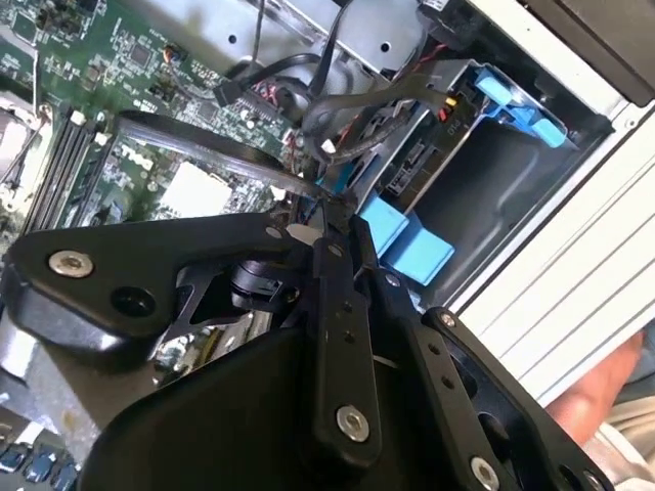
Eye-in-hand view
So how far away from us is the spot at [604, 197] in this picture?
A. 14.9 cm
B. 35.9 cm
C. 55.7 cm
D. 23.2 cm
B
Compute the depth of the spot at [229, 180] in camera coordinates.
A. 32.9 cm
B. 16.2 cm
A
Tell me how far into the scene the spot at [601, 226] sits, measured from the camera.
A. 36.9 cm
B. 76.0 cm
A
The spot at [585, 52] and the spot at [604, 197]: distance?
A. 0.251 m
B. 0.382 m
A
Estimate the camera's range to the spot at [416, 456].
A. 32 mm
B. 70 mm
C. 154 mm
B
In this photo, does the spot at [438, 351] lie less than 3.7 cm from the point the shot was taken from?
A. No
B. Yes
A
